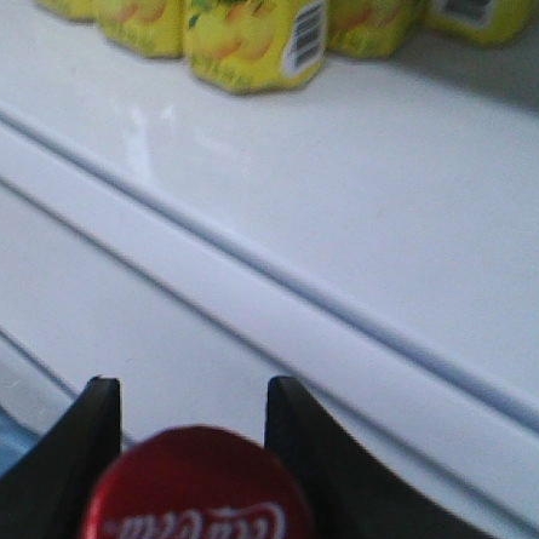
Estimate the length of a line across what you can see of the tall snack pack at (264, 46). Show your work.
Physical size ≈ 7.0 cm
Endpoints: (184, 46), (324, 46)
Size in the image = 324 − 184 = 140 px
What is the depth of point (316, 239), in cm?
23.7
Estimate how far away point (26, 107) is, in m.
0.298
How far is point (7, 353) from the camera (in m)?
0.558
